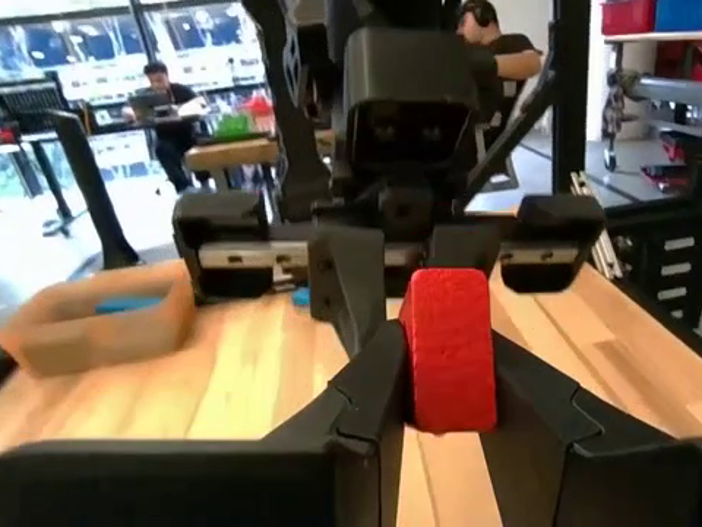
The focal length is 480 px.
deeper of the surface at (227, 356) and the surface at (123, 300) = the surface at (123, 300)
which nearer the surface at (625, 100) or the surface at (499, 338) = the surface at (499, 338)
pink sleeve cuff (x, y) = not found
